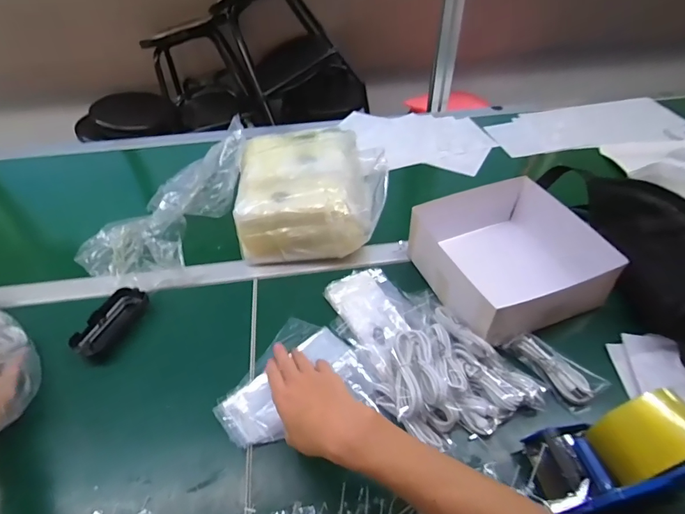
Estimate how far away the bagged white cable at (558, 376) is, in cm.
49.0
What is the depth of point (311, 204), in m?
0.615
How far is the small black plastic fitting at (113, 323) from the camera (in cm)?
57.6
